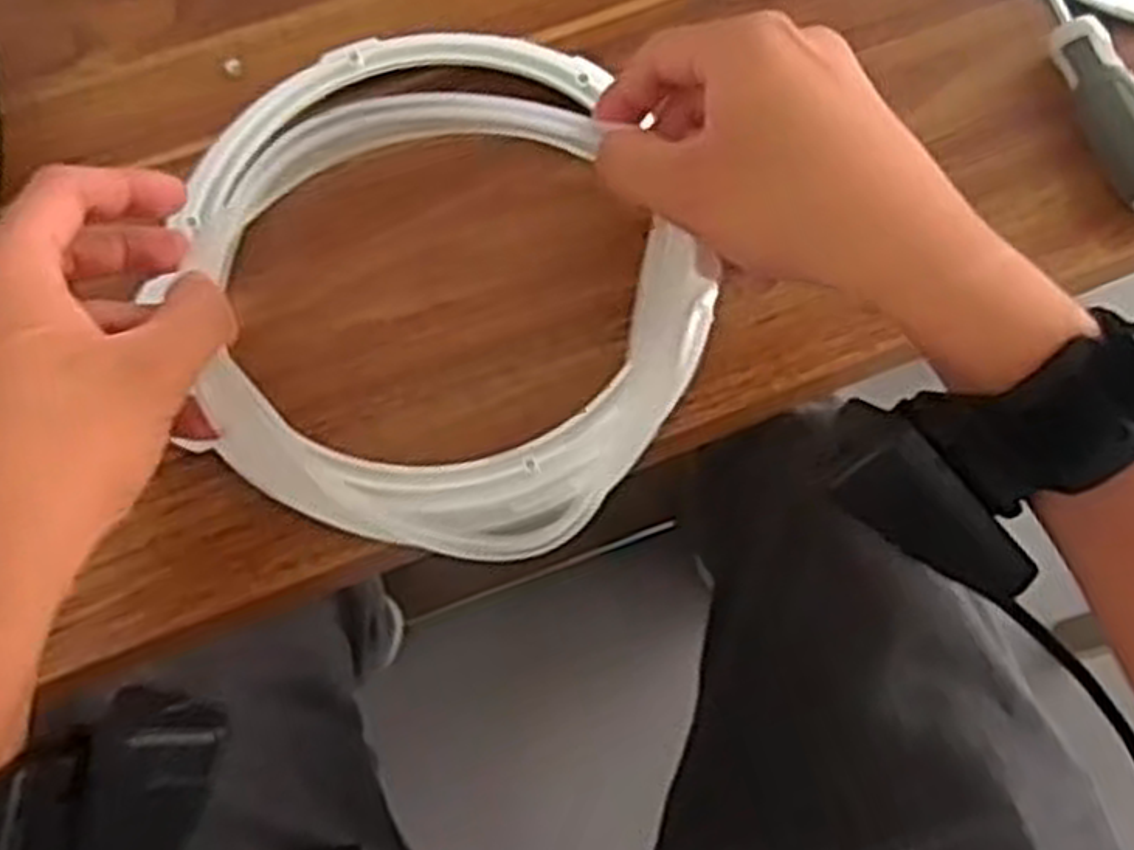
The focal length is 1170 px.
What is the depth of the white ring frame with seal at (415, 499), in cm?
40.0
